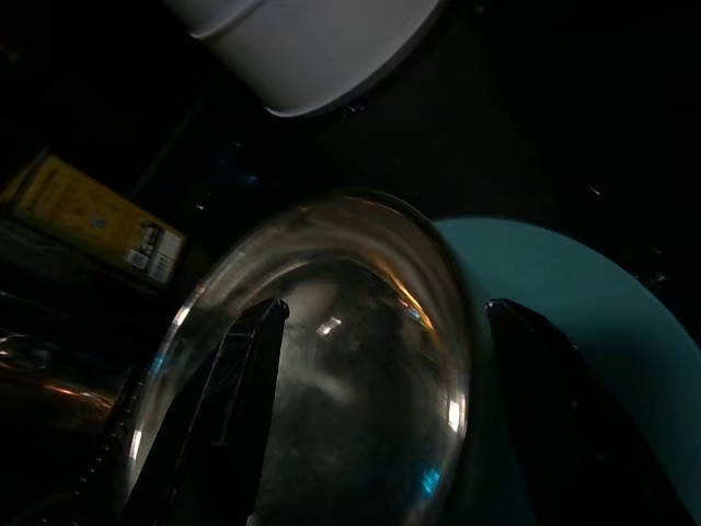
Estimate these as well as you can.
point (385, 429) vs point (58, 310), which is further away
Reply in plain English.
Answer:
Point (58, 310) lies farther out.
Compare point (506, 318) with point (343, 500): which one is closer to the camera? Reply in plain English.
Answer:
Point (506, 318) is closer to the camera.
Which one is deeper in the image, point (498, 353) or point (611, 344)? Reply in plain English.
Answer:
Point (611, 344).
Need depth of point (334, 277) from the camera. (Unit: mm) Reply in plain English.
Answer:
It's roughly 180 mm from the lens.
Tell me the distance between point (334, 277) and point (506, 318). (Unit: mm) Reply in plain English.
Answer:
Looks like 90 mm.
